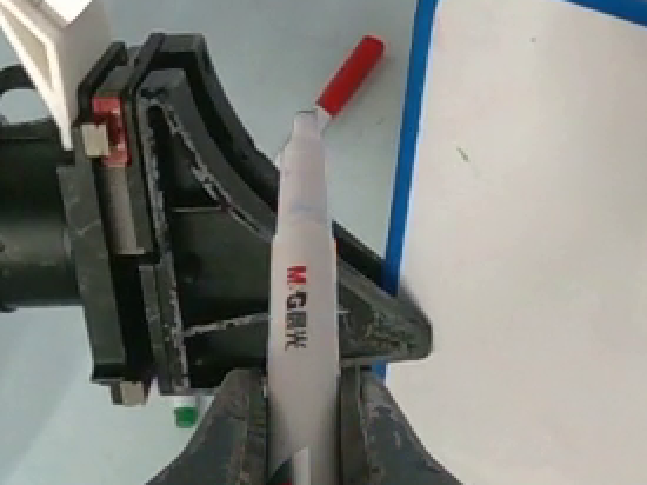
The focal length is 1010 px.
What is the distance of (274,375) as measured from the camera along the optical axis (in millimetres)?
129

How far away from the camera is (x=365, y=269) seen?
328 millimetres

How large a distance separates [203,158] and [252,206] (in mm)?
20

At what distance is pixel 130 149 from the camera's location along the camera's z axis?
276mm

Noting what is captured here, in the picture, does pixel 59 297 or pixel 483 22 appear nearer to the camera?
pixel 483 22

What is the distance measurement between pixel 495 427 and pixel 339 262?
0.072 m

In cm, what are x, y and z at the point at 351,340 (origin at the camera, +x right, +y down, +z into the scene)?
(0.9, 3.1, 31.7)

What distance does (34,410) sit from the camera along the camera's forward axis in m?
0.493

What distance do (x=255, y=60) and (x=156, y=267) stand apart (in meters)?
0.256

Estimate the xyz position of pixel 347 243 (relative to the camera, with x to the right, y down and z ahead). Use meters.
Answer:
(0.007, 0.001, 0.329)

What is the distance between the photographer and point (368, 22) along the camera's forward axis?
0.502 m

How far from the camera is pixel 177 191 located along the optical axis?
0.288 m

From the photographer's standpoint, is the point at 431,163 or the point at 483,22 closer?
the point at 483,22

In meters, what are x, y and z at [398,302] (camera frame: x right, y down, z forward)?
(0.024, 0.019, 0.320)

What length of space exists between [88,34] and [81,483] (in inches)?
10.14

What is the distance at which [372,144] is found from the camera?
1.551 ft

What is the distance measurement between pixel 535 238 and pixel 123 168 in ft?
0.379

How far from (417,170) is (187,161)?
0.067 m

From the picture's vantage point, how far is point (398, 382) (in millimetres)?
338

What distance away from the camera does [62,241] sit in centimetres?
28.5
